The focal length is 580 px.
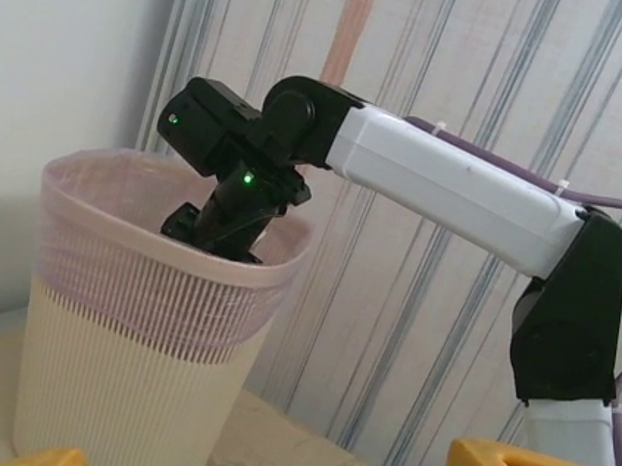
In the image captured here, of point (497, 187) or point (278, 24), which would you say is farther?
point (278, 24)

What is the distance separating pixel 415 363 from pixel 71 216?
53.2 centimetres

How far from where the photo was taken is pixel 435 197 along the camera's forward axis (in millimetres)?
423

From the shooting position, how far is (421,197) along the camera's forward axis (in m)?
0.427

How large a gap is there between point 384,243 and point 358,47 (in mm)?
270

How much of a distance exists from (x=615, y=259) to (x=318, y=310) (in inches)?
20.57

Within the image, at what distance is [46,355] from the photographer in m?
0.508

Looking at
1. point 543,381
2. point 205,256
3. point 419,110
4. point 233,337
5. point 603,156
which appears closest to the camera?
point 543,381

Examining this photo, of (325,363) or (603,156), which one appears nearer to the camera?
(603,156)

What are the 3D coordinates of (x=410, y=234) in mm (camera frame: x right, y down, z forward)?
(134, 3, 799)

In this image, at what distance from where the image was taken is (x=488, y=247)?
1.379 ft

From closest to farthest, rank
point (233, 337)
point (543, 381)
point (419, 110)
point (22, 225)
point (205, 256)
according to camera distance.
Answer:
point (543, 381) < point (205, 256) < point (233, 337) < point (419, 110) < point (22, 225)

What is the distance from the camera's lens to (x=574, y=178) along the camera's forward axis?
2.373 feet

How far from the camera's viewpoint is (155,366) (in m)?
0.482

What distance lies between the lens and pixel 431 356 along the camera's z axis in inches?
31.67

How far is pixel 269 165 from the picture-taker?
46.8cm

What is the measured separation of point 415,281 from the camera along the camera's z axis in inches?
31.64

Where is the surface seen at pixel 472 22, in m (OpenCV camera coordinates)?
(0.200, -0.262, 0.747)

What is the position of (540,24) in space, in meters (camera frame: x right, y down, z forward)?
(0.272, -0.249, 0.720)

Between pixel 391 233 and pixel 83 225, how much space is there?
0.462 m

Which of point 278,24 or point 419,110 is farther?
point 278,24

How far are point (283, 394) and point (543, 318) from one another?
22.63 inches

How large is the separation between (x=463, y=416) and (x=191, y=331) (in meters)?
0.480
